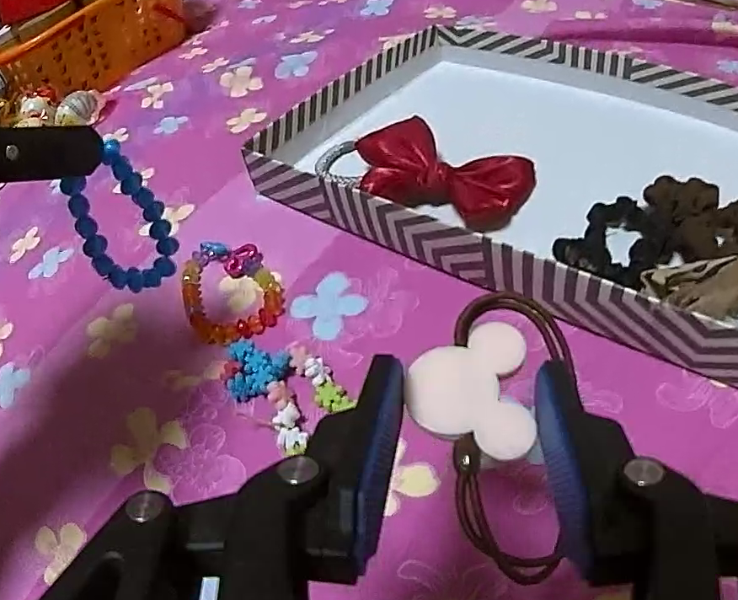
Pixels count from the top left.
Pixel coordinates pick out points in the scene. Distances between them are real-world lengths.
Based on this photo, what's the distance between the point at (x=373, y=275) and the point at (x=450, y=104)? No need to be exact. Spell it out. eighteen centimetres
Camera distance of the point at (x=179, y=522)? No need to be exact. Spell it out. eight centimetres
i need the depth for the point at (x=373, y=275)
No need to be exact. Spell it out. twenty-seven centimetres
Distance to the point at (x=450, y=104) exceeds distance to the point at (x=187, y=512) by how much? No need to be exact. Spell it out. twenty-nine centimetres
